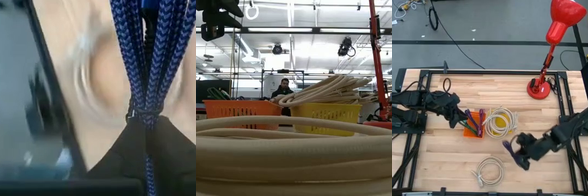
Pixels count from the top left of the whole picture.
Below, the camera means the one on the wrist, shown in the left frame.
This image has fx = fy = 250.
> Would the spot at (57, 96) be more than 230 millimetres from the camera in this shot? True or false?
true
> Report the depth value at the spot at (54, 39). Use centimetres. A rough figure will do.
around 39 centimetres
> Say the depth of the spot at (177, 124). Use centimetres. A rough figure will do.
around 26 centimetres
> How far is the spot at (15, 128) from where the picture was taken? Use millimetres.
around 1662 millimetres
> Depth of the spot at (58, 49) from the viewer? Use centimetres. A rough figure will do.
around 38 centimetres
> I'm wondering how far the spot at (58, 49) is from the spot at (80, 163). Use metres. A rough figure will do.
around 0.17 metres
